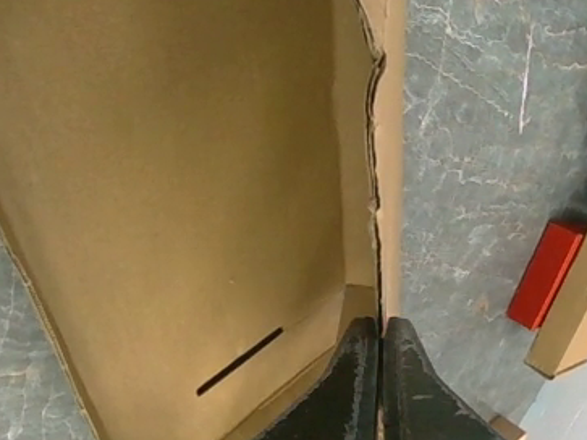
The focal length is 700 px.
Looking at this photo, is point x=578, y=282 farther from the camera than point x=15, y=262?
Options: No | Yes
Yes
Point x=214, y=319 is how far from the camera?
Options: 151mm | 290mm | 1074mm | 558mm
290mm
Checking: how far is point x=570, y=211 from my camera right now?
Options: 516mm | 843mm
516mm
